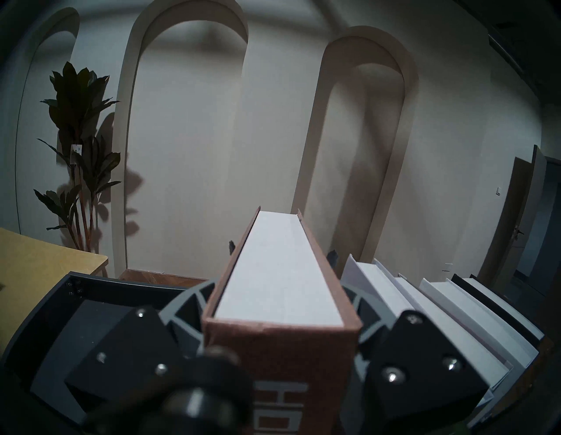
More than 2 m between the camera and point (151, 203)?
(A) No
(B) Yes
A
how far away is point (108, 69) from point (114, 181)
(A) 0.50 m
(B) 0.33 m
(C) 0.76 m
C
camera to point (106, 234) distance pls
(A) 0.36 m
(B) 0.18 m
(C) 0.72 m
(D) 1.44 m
D
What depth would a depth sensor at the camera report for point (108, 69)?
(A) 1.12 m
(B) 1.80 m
A
